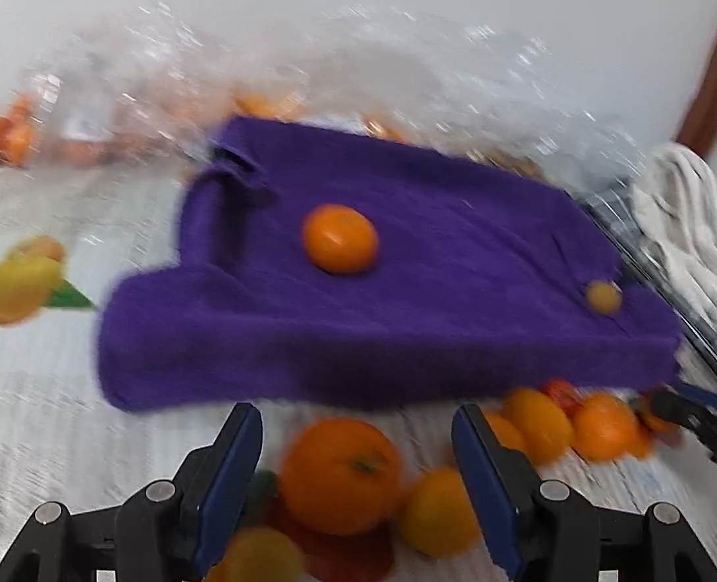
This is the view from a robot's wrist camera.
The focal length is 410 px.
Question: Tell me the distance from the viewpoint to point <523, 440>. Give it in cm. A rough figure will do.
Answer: Roughly 15 cm

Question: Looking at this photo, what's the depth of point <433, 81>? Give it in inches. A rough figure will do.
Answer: Roughly 14 in

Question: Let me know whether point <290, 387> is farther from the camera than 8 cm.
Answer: Yes

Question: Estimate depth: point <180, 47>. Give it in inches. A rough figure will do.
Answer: Roughly 10 in

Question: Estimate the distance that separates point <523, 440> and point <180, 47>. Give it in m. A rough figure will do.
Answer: Roughly 0.34 m

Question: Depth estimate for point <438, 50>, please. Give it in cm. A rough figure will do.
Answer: Roughly 35 cm

